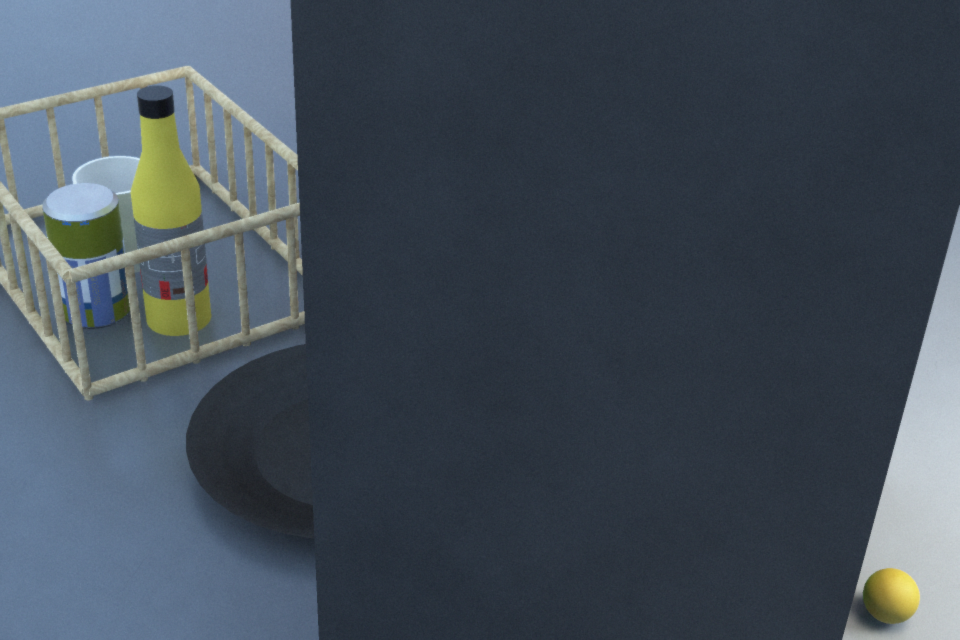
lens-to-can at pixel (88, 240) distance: 120.6 cm
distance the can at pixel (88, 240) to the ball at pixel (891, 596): 73.4 cm
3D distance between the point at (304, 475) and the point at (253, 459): 4.7 cm
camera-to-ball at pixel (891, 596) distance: 97.0 cm
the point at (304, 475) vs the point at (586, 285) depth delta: 50.9 cm
